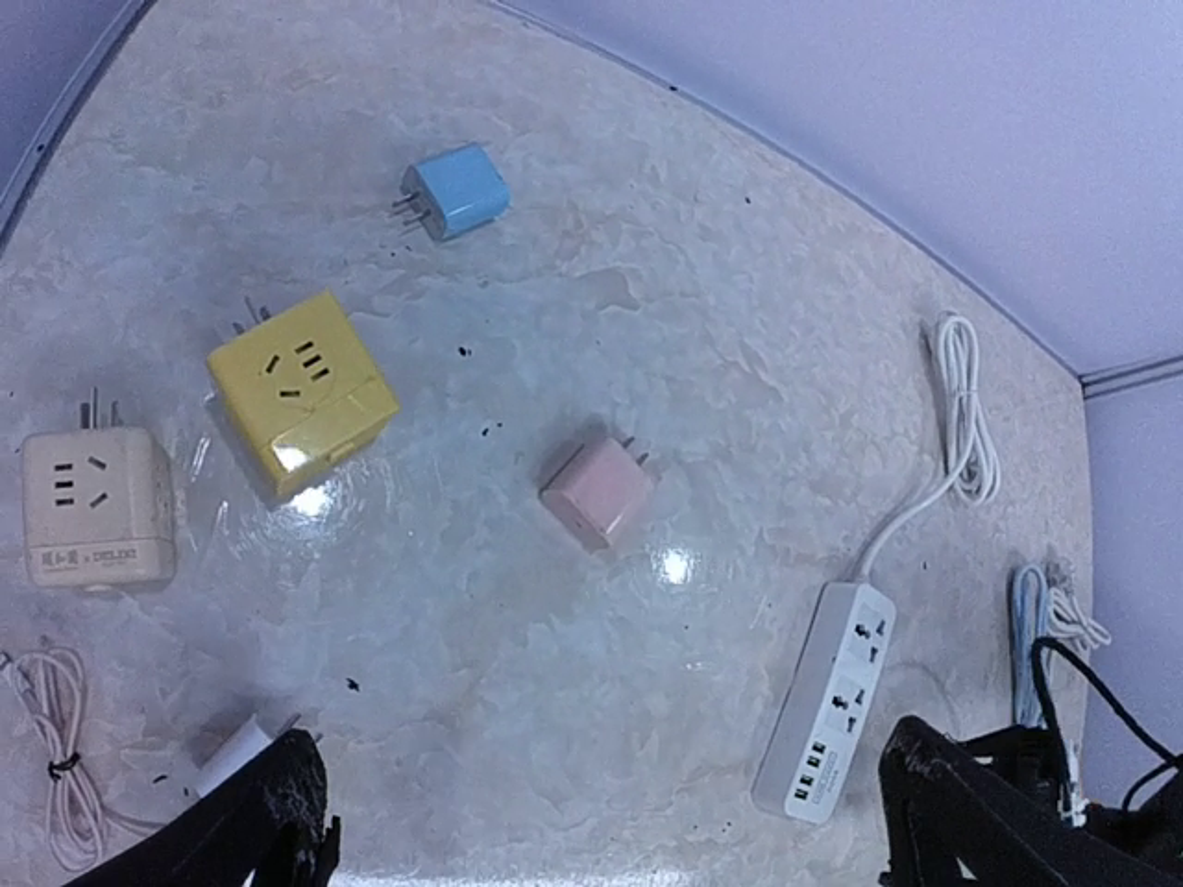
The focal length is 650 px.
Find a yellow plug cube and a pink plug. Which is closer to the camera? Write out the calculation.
Yellow plug cube: at (305, 392), depth ≈ 23.2 cm
Pink plug: at (601, 488), depth ≈ 32.4 cm
Depths: 23.2 < 32.4
Answer: yellow plug cube
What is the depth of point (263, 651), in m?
0.257
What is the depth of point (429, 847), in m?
0.271
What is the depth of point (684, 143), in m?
0.438
